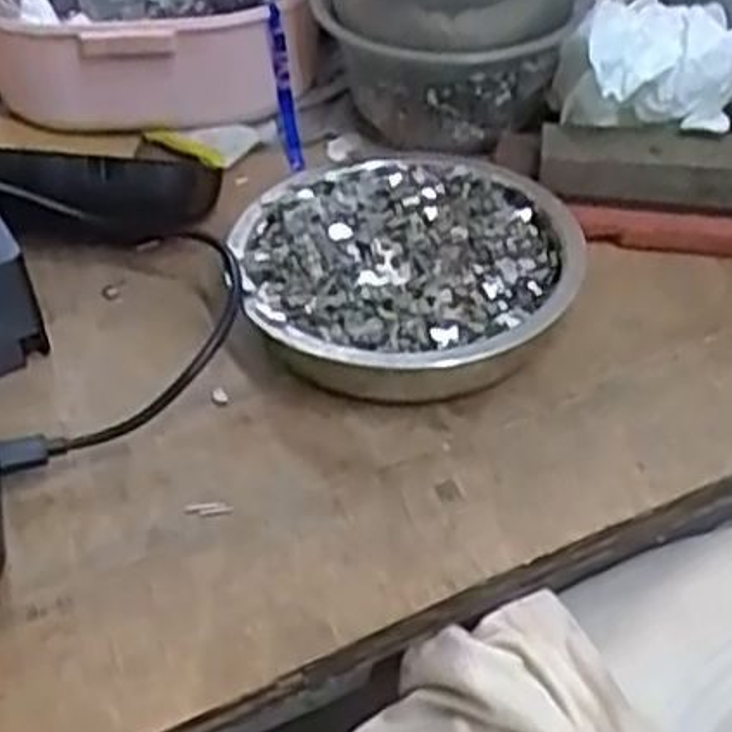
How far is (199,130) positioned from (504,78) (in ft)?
0.45

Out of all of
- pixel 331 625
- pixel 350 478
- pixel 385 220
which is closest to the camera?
pixel 331 625

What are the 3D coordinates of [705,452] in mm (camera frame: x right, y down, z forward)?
(109, 28, 357)

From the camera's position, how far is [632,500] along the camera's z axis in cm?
34.5

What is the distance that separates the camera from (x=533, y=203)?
0.42 metres

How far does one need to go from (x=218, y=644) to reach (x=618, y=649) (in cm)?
11.9

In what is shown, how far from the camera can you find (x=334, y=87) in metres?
0.51

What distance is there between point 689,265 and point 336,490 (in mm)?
171

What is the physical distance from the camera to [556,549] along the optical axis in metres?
0.34

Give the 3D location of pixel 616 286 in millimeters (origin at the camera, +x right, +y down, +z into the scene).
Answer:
(94, -30, 417)

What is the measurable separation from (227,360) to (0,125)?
0.21 metres

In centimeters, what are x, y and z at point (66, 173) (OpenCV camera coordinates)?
(-11.7, -7.5, 44.4)

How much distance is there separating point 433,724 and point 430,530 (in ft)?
0.19

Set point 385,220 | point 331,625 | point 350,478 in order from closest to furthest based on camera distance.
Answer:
point 331,625, point 350,478, point 385,220

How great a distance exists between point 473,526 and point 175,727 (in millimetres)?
103

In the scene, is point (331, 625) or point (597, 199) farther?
point (597, 199)

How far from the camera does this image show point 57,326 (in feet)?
1.38

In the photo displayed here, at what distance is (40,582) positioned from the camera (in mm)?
329

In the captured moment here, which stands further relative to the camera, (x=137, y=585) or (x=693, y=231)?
(x=693, y=231)

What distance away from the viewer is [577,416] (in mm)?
375

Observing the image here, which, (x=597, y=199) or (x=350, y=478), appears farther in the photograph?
(x=597, y=199)

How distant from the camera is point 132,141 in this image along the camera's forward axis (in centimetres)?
49.3

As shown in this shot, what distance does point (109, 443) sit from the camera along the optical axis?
0.36 m
